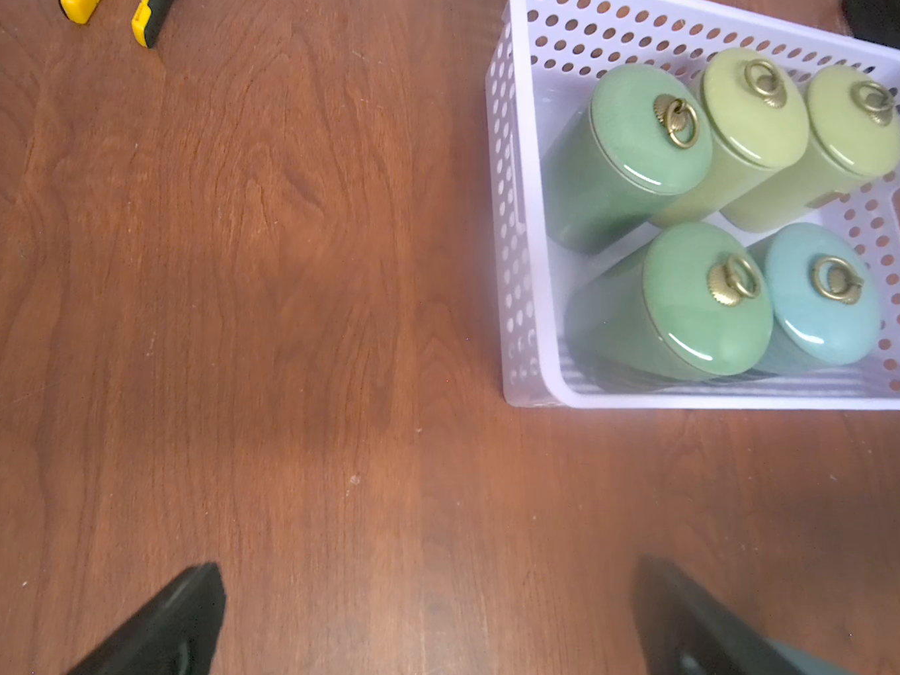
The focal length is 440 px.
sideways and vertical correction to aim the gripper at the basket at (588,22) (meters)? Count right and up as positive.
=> 0.111, 0.122
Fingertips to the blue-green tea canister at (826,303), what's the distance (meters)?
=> 0.266
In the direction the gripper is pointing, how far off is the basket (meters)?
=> 0.307
